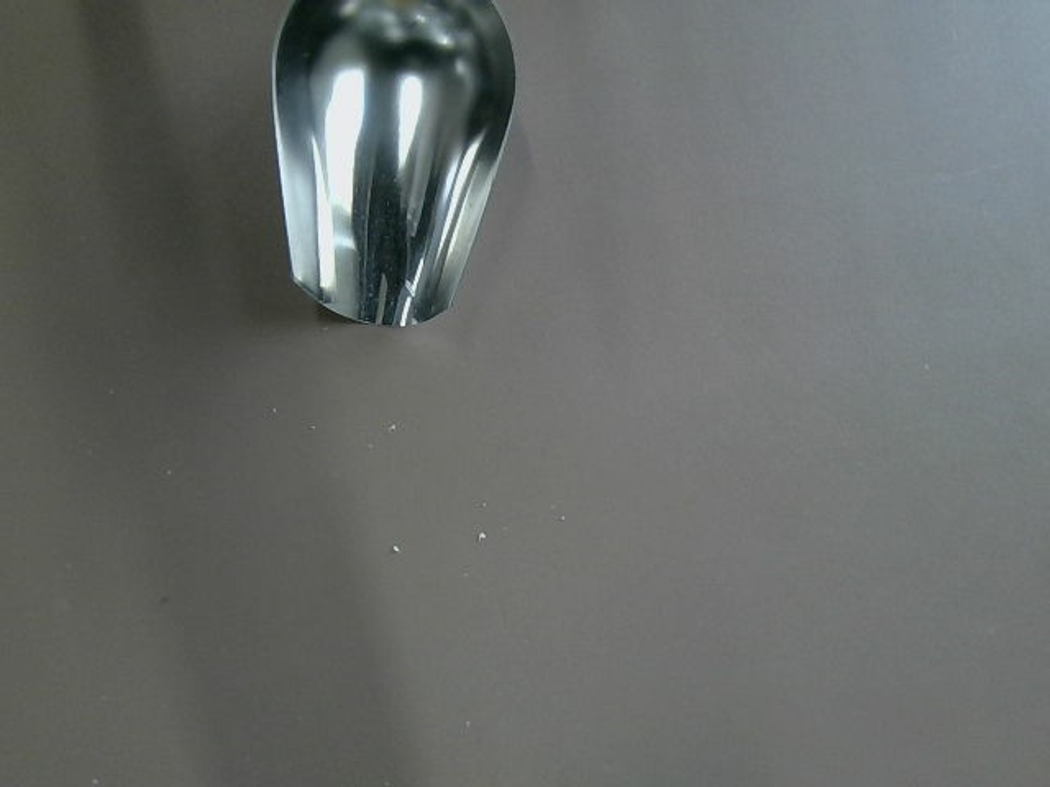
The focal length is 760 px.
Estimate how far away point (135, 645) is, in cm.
33.9
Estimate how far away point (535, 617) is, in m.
0.346
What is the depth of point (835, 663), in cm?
35.3
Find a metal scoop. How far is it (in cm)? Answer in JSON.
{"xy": [391, 89], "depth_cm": 31.1}
